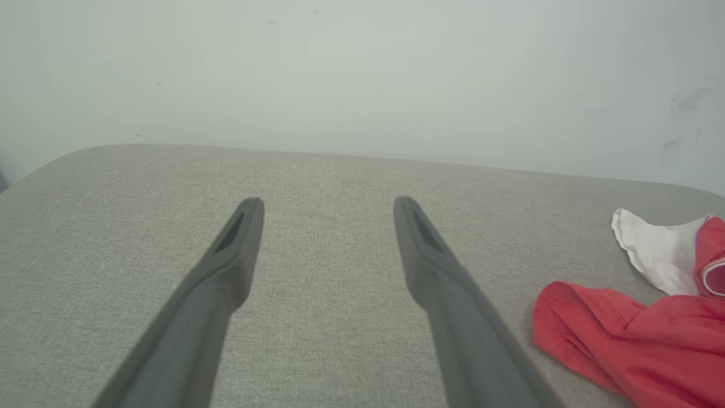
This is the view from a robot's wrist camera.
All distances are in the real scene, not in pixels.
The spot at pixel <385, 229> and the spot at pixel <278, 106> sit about 377 mm from each other.
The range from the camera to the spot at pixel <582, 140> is 691 mm.
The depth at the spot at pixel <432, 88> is 605 mm.
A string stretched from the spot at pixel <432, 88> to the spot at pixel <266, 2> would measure 321 mm.
